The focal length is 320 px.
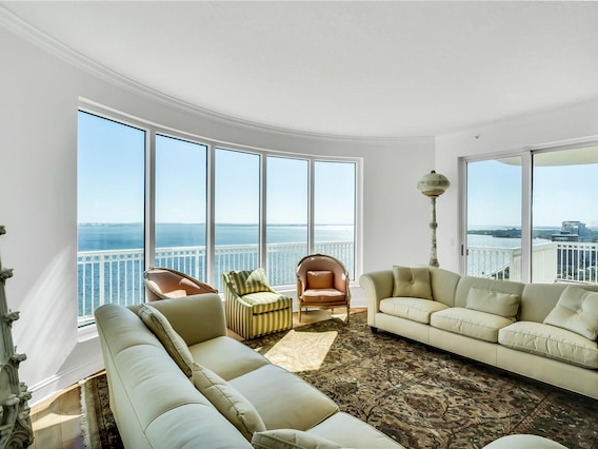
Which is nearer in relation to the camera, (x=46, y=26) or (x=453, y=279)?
(x=46, y=26)

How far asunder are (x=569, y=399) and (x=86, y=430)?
12.0ft

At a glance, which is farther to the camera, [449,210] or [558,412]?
[449,210]

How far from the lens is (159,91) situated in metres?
3.55

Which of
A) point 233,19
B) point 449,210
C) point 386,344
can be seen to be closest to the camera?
point 233,19

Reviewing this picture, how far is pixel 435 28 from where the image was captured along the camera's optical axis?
2.39 meters

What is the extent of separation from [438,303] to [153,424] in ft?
12.2

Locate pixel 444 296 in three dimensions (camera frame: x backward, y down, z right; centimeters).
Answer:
(-406, 91, 184)

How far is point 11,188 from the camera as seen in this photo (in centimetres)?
231

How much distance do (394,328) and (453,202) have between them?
102 inches

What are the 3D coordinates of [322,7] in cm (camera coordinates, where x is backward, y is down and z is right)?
(-213, -145, 16)

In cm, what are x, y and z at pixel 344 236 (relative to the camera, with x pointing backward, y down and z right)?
(-600, 23, 86)

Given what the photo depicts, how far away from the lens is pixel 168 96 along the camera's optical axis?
3695 millimetres

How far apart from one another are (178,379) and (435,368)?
9.24 ft

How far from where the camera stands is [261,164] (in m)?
5.14

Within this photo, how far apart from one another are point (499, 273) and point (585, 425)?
116 inches

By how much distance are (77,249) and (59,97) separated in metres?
1.34

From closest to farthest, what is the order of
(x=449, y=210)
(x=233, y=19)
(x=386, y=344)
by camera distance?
1. (x=233, y=19)
2. (x=386, y=344)
3. (x=449, y=210)

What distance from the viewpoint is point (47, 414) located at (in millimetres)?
2306

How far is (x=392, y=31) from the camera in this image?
7.92 ft

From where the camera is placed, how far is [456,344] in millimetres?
3343

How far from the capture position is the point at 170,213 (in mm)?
4156

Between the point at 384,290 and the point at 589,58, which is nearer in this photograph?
the point at 589,58
